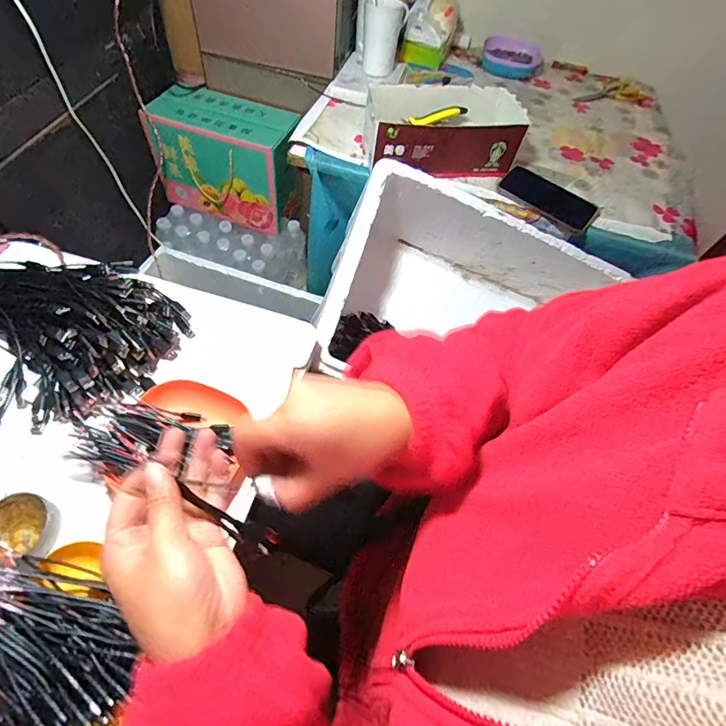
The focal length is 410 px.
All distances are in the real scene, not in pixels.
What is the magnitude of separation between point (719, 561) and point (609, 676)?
0.248 ft

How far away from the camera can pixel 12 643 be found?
322mm

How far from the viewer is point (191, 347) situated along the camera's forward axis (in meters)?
0.53

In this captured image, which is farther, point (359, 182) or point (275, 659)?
point (359, 182)

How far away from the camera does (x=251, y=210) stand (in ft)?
3.24

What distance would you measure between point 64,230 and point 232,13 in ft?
1.79

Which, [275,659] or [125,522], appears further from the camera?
[125,522]

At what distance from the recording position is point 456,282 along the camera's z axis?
873 mm

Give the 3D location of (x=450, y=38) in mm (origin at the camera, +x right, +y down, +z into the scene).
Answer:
(195, -745, 940)

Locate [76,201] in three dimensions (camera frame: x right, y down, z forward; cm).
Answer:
(-55.0, -31.1, 74.6)

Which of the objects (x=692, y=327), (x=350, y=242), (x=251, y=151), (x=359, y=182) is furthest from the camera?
(x=251, y=151)

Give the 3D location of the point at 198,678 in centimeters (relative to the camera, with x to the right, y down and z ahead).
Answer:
(-8.6, 16.2, 21.0)

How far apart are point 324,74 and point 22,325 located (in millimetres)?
755

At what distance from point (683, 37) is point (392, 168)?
2.391 ft

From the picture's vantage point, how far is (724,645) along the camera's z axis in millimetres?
171

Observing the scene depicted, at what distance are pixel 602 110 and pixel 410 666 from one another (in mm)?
1110

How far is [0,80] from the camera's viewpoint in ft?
1.95

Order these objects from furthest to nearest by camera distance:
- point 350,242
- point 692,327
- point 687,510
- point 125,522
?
1. point 350,242
2. point 125,522
3. point 692,327
4. point 687,510

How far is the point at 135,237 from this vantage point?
881 mm

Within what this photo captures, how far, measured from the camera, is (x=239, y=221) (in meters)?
1.03

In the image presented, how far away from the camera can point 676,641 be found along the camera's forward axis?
0.605ft

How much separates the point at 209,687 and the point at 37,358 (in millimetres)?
448
